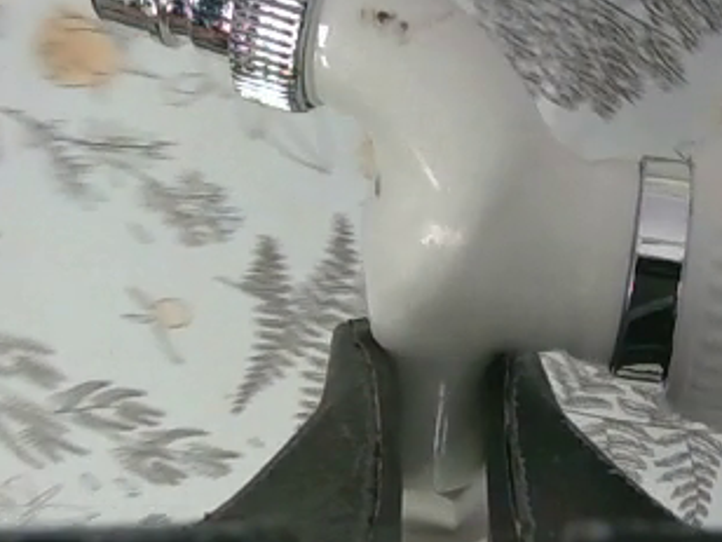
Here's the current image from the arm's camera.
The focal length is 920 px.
Seen from the camera, the spot at (123,411) lies at a depth of 24.7 centimetres.
The camera depth at the spot at (109,111) is 21.6 centimetres.
From the lens, the spot at (109,393) is about 24.5 centimetres away.
The spot at (153,92) and the spot at (467,217) sit about 12.6 centimetres from each other.
The picture puts the spot at (467,217) at a depth of 10.6 centimetres.
